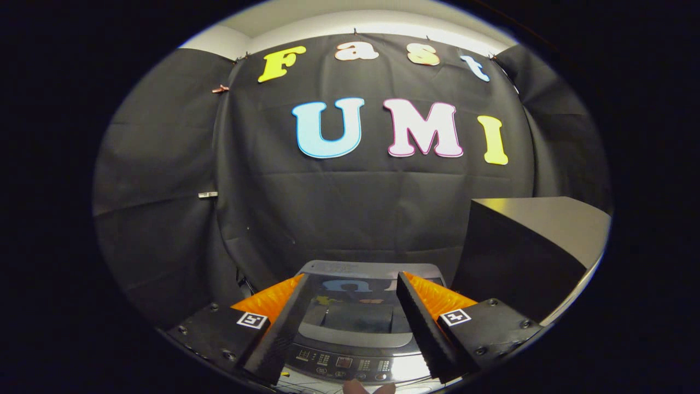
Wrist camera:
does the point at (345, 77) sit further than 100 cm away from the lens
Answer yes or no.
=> No.
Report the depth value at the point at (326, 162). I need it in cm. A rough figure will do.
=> It's roughly 72 cm from the lens.
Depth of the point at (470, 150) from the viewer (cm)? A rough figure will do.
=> 68 cm from the camera.
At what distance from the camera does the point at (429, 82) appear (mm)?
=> About 635 mm.
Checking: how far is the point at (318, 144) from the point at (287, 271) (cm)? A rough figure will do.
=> roughly 73 cm
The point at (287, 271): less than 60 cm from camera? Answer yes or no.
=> No.
